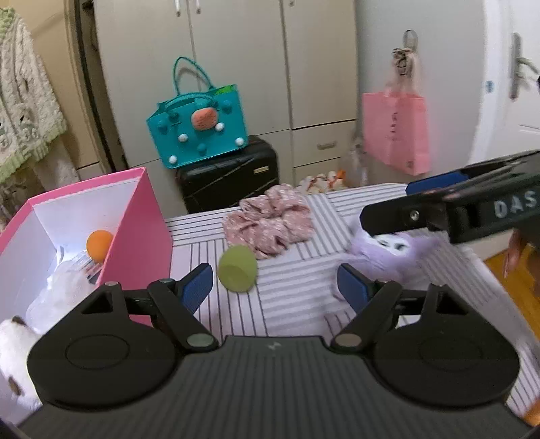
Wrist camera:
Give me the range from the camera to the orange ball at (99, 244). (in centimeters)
The depth is 23.9 centimeters.

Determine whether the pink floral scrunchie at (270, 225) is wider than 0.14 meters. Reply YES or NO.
NO

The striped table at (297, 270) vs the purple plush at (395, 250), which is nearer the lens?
The purple plush, by the look of it.

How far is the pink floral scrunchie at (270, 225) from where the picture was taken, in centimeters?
26.5 centimeters from the camera.

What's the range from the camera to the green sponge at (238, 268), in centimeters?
23.0 centimeters.

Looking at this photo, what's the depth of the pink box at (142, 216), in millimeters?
The pink box at (142, 216) sits about 214 millimeters away.

